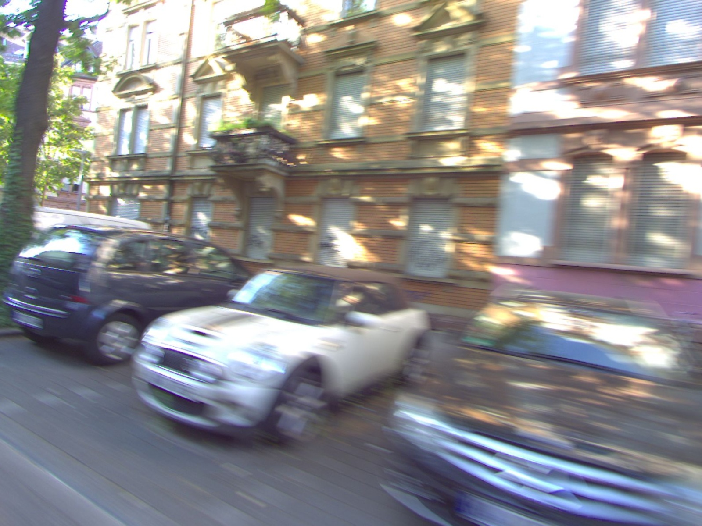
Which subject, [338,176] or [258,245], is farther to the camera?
[258,245]

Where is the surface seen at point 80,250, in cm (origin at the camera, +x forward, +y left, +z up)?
(601, 373, 17)

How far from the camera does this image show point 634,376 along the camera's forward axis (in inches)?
113

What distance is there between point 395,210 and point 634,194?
5.16 metres

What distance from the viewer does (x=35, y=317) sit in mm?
4936

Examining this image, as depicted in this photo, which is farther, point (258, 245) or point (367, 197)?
point (258, 245)

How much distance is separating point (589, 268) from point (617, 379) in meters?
6.53

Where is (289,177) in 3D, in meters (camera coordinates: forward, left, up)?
(12.91, 1.83, 2.44)

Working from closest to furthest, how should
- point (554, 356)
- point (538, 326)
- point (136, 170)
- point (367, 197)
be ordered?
point (554, 356) < point (538, 326) < point (367, 197) < point (136, 170)

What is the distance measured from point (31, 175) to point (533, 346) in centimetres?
734

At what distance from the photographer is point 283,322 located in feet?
12.7

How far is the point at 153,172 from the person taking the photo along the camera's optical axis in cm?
1629

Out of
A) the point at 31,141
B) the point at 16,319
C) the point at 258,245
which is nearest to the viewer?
the point at 16,319

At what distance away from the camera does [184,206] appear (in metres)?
15.4

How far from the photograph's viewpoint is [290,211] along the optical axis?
1293cm

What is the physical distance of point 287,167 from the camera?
511 inches

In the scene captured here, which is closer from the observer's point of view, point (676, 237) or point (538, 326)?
point (538, 326)

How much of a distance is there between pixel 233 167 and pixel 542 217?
8436 millimetres

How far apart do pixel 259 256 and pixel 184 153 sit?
5059 millimetres

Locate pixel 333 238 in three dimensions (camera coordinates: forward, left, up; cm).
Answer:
(1229, 51, 67)

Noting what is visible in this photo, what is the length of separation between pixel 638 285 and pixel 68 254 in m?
9.47

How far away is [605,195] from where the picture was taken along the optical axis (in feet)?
28.7

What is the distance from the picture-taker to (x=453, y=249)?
1026 cm
